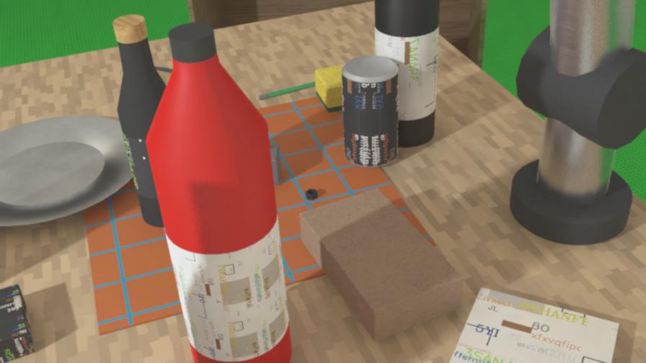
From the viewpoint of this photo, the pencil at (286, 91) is 1.070 m away.
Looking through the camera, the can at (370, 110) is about 0.849 m away.
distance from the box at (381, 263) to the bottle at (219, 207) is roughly 0.225 m
